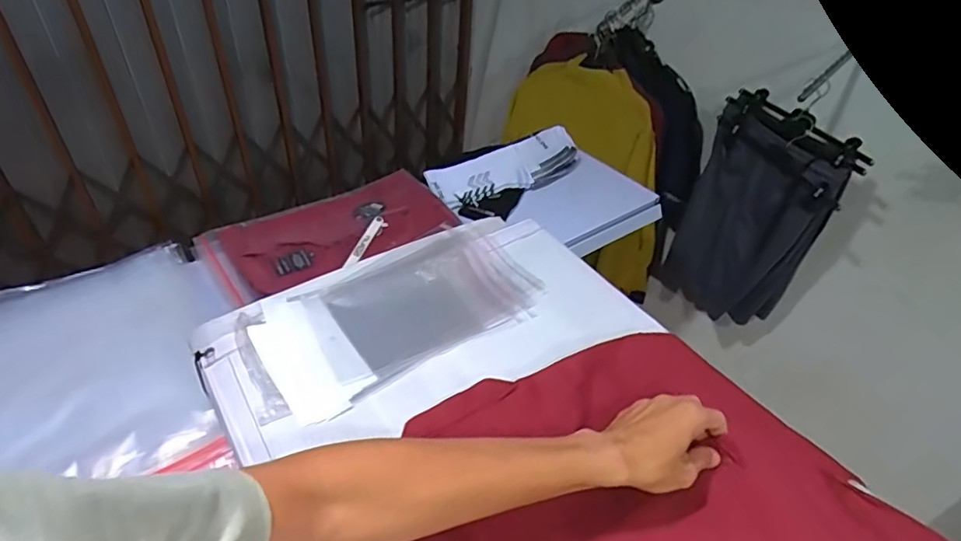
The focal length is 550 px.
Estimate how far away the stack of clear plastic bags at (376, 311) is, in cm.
67.6
